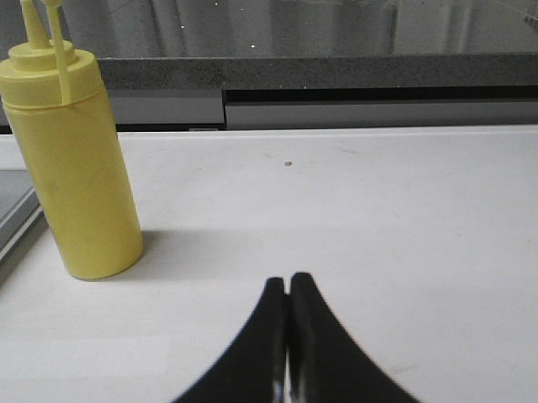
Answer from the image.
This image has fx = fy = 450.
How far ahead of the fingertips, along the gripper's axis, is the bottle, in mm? The bottle: 172 millimetres.
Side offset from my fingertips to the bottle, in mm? My estimate is 143 millimetres to the left.
